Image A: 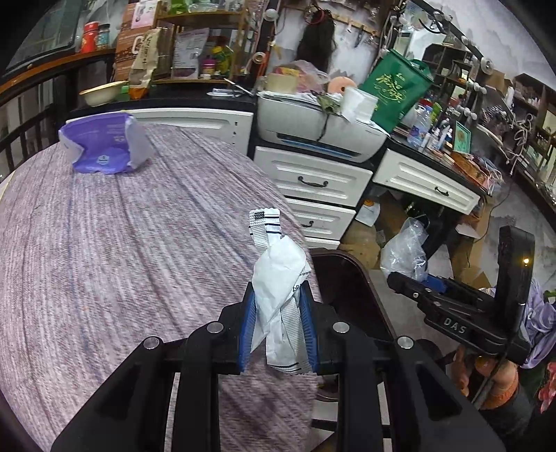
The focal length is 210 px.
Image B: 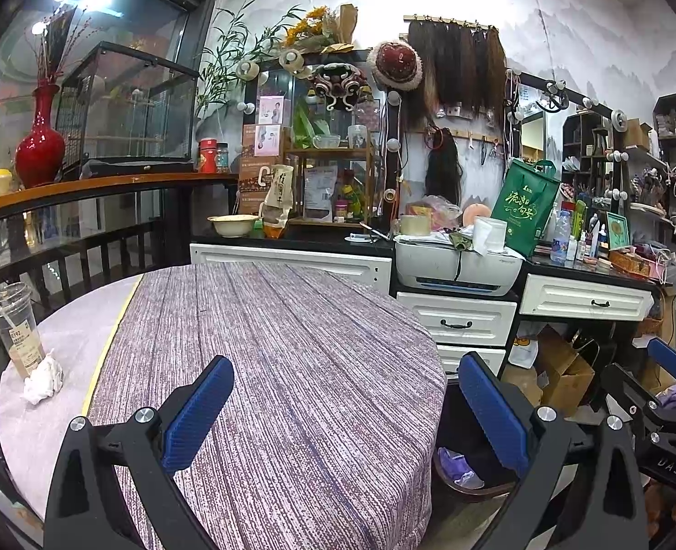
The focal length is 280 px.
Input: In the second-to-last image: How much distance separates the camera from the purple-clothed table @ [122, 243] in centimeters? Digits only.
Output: 17.0
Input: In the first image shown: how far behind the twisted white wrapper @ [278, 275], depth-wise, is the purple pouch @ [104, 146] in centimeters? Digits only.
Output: 11.8
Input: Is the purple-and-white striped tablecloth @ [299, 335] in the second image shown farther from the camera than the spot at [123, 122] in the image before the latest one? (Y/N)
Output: Y
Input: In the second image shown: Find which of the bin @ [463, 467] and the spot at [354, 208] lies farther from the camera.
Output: spot at [354, 208]
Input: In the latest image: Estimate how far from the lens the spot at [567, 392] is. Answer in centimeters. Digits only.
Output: 86.3
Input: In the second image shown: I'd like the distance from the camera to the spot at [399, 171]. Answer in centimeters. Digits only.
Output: 108.1
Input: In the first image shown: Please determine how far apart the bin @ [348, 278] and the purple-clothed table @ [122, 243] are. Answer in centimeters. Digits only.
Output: 44.6
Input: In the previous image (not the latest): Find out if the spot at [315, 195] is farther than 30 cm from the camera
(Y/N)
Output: Y
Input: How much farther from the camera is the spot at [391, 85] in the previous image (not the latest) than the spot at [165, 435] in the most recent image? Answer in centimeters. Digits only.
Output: 48.7
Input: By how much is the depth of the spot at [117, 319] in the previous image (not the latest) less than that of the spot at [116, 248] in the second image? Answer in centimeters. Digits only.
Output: 104.6
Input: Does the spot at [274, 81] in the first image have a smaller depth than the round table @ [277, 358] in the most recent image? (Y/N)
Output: N
